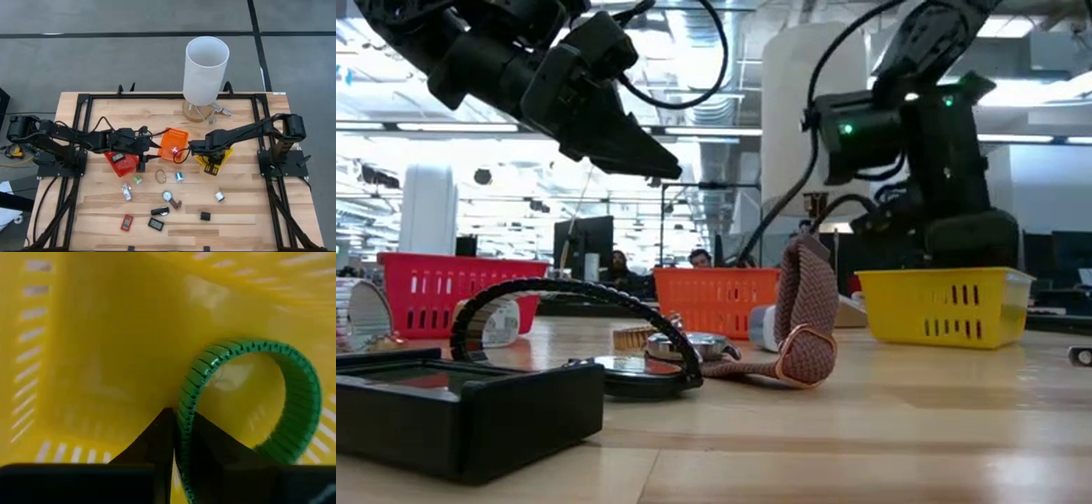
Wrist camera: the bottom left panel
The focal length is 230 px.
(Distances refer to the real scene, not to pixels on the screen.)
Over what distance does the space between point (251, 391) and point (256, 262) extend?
57mm

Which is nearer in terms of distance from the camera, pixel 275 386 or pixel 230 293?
pixel 230 293

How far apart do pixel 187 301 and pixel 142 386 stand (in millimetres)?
42

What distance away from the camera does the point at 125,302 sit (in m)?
0.088

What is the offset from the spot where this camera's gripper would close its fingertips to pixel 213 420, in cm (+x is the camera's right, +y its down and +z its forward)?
(1.8, 0.3, 0.7)

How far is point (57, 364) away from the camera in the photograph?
0.096 meters

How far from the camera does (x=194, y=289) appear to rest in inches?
3.50

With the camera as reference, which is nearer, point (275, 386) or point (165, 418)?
point (165, 418)

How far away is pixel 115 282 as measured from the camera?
0.276ft

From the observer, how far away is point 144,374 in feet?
0.336

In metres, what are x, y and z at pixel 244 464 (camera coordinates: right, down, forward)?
(0.019, 0.022, 0.059)

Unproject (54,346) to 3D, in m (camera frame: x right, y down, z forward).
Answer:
(-0.047, -0.013, 0.092)

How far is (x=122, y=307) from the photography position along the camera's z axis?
0.089 m

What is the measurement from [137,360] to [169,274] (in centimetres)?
3.7

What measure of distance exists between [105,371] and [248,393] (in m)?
0.069

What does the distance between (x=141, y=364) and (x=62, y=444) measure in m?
0.060

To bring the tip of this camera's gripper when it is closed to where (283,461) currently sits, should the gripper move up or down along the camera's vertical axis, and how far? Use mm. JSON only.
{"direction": "down", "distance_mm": 22}

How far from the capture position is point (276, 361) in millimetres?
105

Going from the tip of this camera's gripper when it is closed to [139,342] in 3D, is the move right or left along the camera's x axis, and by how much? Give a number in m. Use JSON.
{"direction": "left", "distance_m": 0.017}

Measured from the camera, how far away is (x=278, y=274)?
0.089 meters

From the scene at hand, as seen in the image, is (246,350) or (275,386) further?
(275,386)

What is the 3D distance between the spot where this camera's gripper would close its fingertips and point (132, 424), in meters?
0.024

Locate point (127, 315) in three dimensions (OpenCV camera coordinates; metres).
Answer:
(-0.016, -0.025, 0.090)

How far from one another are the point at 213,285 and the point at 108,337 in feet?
0.153

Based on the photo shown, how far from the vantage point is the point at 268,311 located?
0.315 ft
